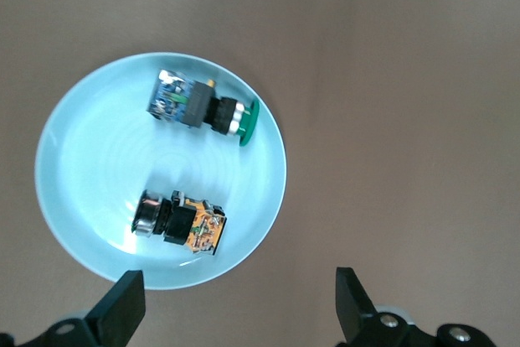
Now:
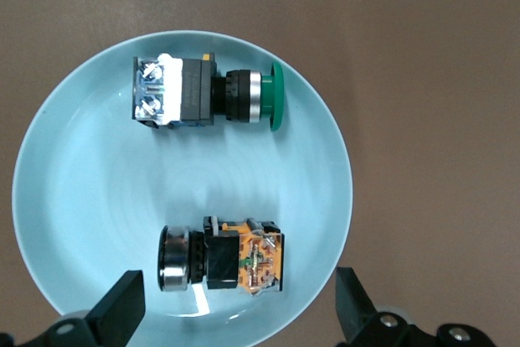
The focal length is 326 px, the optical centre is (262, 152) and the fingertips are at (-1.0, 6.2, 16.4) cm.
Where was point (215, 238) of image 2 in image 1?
[179, 208]
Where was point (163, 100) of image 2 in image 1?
[172, 104]
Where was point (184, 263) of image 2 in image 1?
[154, 219]
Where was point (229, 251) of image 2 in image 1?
[187, 219]
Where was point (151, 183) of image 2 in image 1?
[142, 156]
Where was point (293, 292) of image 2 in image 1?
[221, 258]
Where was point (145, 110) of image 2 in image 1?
[158, 108]
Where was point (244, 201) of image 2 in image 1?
[205, 187]
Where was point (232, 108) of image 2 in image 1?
[217, 123]
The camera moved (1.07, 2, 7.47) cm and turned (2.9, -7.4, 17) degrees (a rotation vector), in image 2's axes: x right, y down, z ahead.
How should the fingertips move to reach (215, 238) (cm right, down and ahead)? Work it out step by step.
Same point in image 1: (179, 208)
Lens distortion: small
Corrected for the turn = (179, 208) rotated by (-2.9, 7.4, -17) degrees = (243, 239)
Parallax in x = 243 − 215 = 28 px
Pixels from centre = 243 − 262 = -19 px
Depth = (focal length × move right − pixels from centre × move ahead) / parallax = (326 × 1.07 − (-19) × 7.47) / 28 = (348.82 − (-141.93)) / 28 = 490.75 / 28 = 17.5 cm
Right of the camera = (x − centre x) × depth / focal length = (215 − 262) × 17.5 / 326 = -2.5 cm
Down from the camera = (y − centre y) × depth / focal length = (238 − 152) × 17.5 / 326 = 4.6 cm
Offset = (right, down, depth) − fingertips = (-2.5, 4.6, 17.5) − (-1.0, 6.2, 16.4) = (-1.5, -1.6, 1.1) cm
Would closing now pinch that exact spot? maybe
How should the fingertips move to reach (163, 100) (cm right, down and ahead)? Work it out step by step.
Same point in image 1: (172, 104)
Lens distortion: small
Corrected for the turn = (172, 104) rotated by (-2.9, 7.4, -17) degrees = (208, 143)
Parallax in x = 208 − 163 = 45 px
Pixels from centre = 208 − 262 = -54 px
Depth = (focal length × move right − pixels from centre × move ahead) / parallax = (326 × 1.07 − (-54) × 7.47) / 45 = (348.82 − (-403.38)) / 45 = 752.2 / 45 = 16.7 cm
Right of the camera = (x − centre x) × depth / focal length = (163 − 262) × 16.7 / 326 = -5.1 cm
Down from the camera = (y − centre y) × depth / focal length = (100 − 152) × 16.7 / 326 = -2.7 cm
Offset = (right, down, depth) − fingertips = (-5.1, -2.7, 16.7) − (-1.0, 6.2, 16.4) = (-4.1, -8.9, 0.3) cm
Would closing now pinch that exact spot? no
